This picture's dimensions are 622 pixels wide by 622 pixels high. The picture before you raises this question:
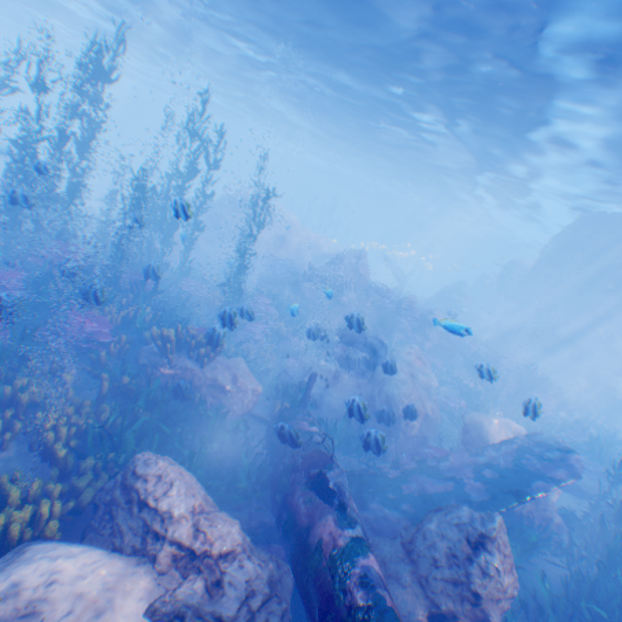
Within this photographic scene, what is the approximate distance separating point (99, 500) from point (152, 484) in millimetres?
1317

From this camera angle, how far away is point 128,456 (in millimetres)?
8281

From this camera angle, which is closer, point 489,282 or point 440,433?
point 440,433

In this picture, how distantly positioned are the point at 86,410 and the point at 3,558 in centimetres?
366

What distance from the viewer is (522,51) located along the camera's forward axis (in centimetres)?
1307

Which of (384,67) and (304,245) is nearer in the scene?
(384,67)

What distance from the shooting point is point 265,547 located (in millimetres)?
7580

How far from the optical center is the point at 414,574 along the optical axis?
21.6ft

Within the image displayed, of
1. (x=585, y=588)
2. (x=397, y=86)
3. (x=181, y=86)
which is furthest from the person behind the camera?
(x=181, y=86)

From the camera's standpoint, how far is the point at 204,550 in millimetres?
6000

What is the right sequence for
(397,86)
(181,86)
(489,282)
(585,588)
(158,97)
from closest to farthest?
(585,588)
(397,86)
(489,282)
(181,86)
(158,97)

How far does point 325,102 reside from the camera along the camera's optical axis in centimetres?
2850

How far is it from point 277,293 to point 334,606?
59.7ft

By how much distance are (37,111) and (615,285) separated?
98.9 feet

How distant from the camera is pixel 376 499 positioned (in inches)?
366

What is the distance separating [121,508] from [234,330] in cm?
1000

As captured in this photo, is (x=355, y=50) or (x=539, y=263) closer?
(x=355, y=50)

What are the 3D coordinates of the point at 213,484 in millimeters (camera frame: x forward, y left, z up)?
(8789, 1860, -3334)

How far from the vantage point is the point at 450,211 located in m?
59.6

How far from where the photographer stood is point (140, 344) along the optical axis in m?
12.5

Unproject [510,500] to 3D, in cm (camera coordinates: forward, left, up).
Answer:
(894, -414, -389)

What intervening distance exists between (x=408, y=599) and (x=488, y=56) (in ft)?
51.7

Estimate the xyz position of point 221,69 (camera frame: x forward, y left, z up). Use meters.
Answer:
(30.92, 6.26, 17.21)
